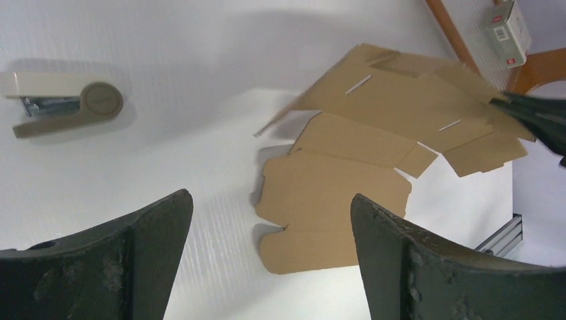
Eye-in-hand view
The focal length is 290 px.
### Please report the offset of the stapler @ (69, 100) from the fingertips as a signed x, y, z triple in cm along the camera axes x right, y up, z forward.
(-13.8, 5.9, 4.4)

